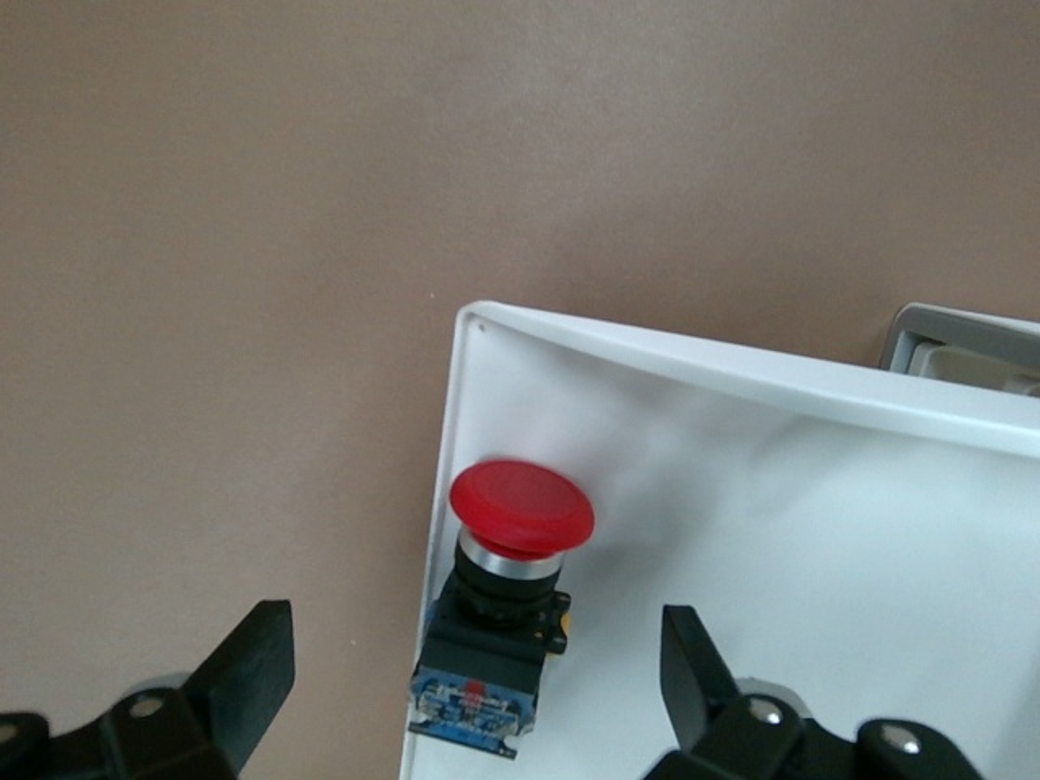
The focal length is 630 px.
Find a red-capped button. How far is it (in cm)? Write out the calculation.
Location: (517, 507)
Endpoints: (455, 510), (592, 510)
Size in the image = 592 - 455 = 137 px
Real size ~ 3.5 cm
Distance = focal length * real size / size in the image = 630 * 3.5 / 137 = 16.1 cm
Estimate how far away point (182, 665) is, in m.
0.40
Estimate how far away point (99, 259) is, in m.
0.33
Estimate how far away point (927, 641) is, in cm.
17.2
